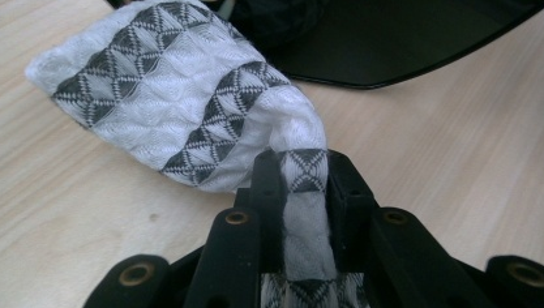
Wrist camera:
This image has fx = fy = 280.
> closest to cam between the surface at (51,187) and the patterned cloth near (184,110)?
the patterned cloth near (184,110)
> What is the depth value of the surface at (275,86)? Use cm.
7.7 centimetres
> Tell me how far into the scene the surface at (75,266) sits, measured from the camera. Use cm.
10.8 centimetres
